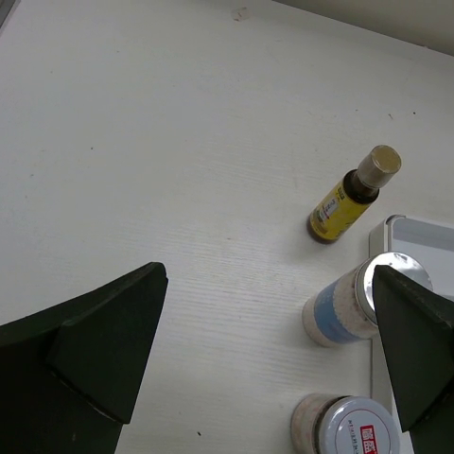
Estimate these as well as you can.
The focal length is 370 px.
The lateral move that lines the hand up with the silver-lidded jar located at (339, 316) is 5.3 cm to the right.
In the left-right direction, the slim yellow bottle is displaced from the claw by 7.3 cm to the right.
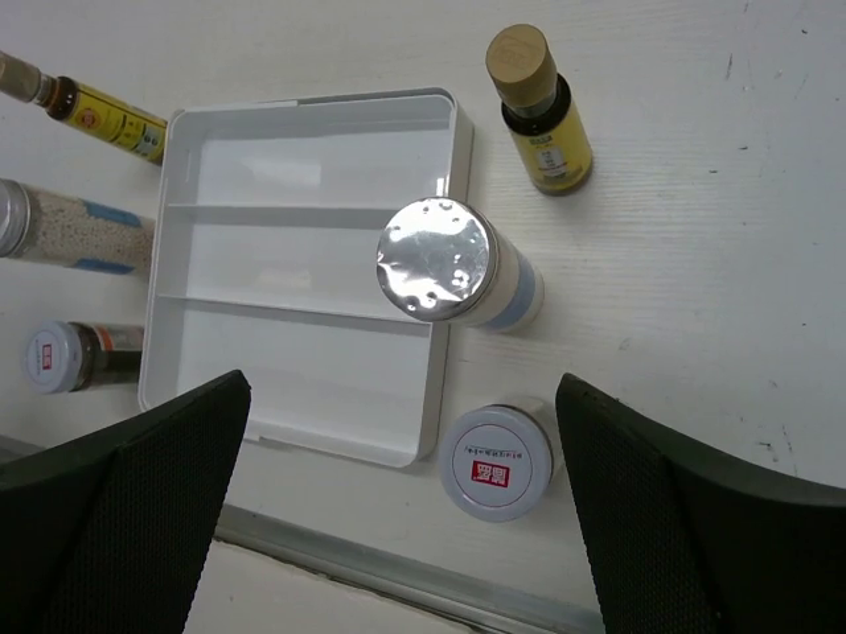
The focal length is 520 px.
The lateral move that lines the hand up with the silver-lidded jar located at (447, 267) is 1.7 cm to the right.
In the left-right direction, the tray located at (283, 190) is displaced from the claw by 11.8 cm to the left.
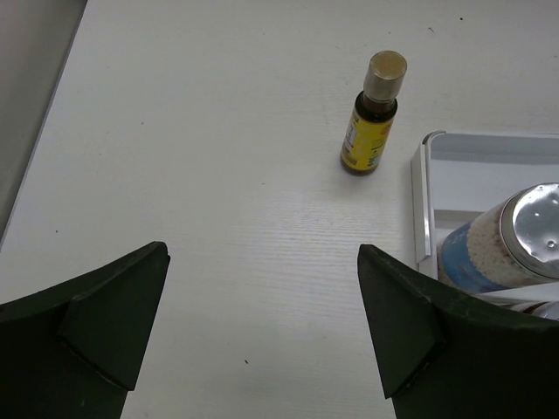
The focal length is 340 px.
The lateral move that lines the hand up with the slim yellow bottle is 9.0 cm to the right.
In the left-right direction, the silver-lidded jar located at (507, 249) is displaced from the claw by 14.9 cm to the right.
